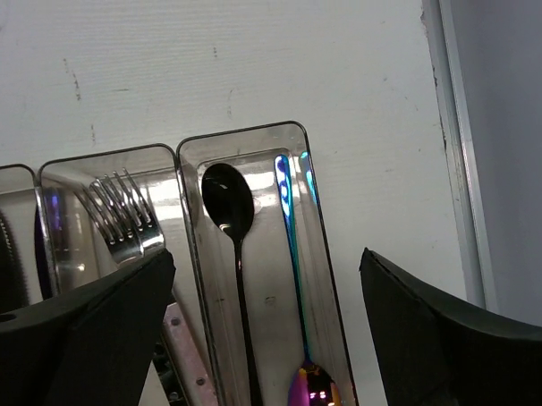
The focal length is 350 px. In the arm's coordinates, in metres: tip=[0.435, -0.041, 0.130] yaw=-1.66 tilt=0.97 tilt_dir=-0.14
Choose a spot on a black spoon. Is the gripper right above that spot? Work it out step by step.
Black spoon: at (229, 202)
Where the gripper would land: (261, 254)
Gap right in the picture ≈ -0.023 m
Gap up in the picture ≈ 0.037 m
Picture right, in the arm's axes = (cos(yaw), sin(yaw)) = (cos(-1.66), sin(-1.66)) = (-0.089, -0.996)
Picture up, in the arm's axes = (-sin(yaw), cos(yaw)) = (0.996, -0.089)
Move = gap right × picture right + gap up × picture up = -0.023 × (-0.089, -0.996) + 0.037 × (0.996, -0.089) = (0.039, 0.020) m
Target = tip + move = (0.435, -0.041) + (0.039, 0.020) = (0.474, -0.021) m
Length of the move = √(0.039² + 0.020²) = 0.044 m
Lined up (within 0.02 m)? 0.044 ≥ 0.02, so no
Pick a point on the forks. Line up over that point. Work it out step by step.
Forks: at (123, 219)
Where the gripper would land: (261, 254)
Gap right in the picture ≈ -0.101 m
Gap up in the picture ≈ 0.025 m
Picture right, in the arm's axes = (cos(yaw), sin(yaw)) = (cos(-1.66), sin(-1.66)) = (-0.089, -0.996)
Picture up, in the arm's axes = (-sin(yaw), cos(yaw)) = (0.996, -0.089)
Move = gap right × picture right + gap up × picture up = -0.101 × (-0.089, -0.996) + 0.025 × (0.996, -0.089) = (0.034, 0.098) m
Target = tip + move = (0.435, -0.041) + (0.034, 0.098) = (0.469, 0.057) m
Length of the move = √(0.034² + 0.098²) = 0.104 m
Already lined up (within 0.02 m)? 0.104 ≥ 0.02, so no
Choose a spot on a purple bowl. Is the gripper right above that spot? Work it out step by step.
Purple bowl: at (315, 399)
Where the gripper would land: (261, 254)
Gap right in the picture ≈ 0.038 m
Gap up in the picture ≈ -0.100 m
Picture right, in the arm's axes = (cos(yaw), sin(yaw)) = (cos(-1.66), sin(-1.66)) = (-0.089, -0.996)
Picture up, in the arm's axes = (-sin(yaw), cos(yaw)) = (0.996, -0.089)
Move = gap right × picture right + gap up × picture up = 0.038 × (-0.089, -0.996) + (-0.100) × (0.996, -0.089) = (-0.103, -0.029) m
Target = tip + move = (0.435, -0.041) + (-0.103, -0.029) = (0.332, -0.070) m
Length of the move = √((-0.103)² + (-0.029)²) = 0.107 m
Lined up (within 0.02 m)? 0.107 ≥ 0.02, so no
